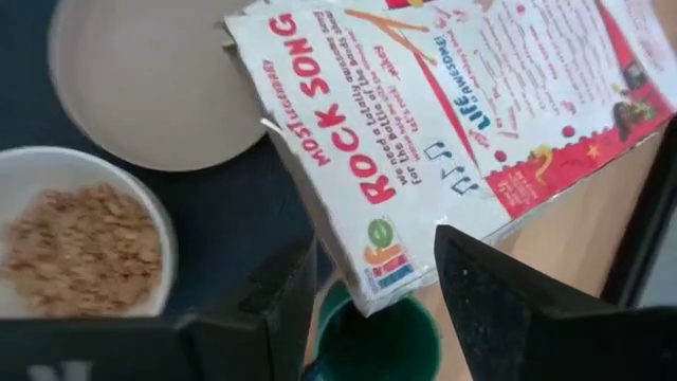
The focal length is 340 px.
Give me the range from the camera to the small green cup at x=382, y=347. In centimeters, please. 25.8
For a straight-on approach to the small green cup at x=382, y=347, what lateral and vertical repositioning does the gripper need first? In centimeters, please. right by 2.3, down by 14.7
